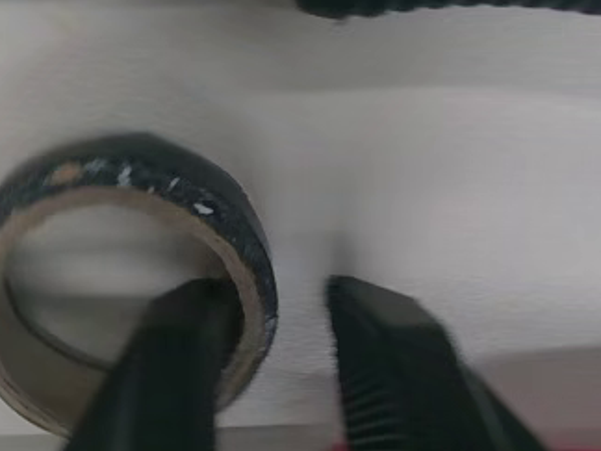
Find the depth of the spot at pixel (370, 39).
roughly 8.4 centimetres
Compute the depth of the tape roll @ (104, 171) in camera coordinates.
roughly 7.6 centimetres
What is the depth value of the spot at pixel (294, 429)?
roughly 10.9 centimetres
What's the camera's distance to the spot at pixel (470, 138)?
roughly 9.1 centimetres
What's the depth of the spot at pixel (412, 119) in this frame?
roughly 8.9 centimetres
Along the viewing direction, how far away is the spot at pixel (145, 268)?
roughly 9.2 centimetres
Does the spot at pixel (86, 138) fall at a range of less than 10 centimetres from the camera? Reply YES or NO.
YES
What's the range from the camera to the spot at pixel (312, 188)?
roughly 9.3 centimetres
